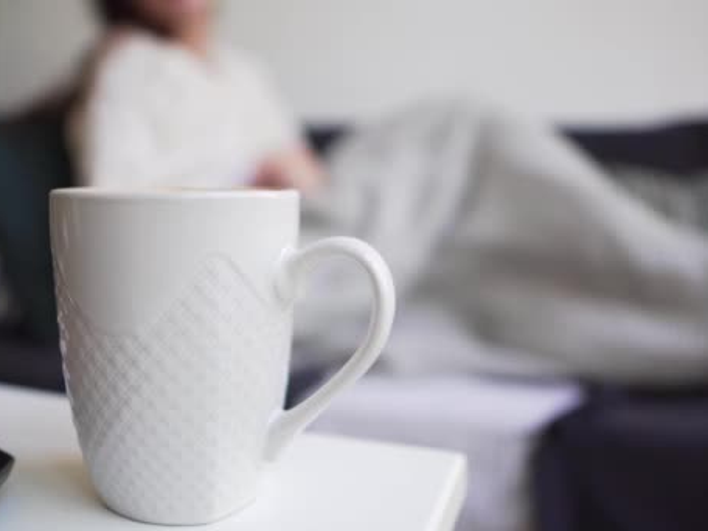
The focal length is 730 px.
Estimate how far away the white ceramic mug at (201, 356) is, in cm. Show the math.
Edges: (57, 322), (393, 322)
Physical span ~ 13.5 cm
Apparent span = 393 - 57 = 336 px
Depth = focal length * physical span / apparent span = 730 * 13.5 / 336 = 29.3 cm
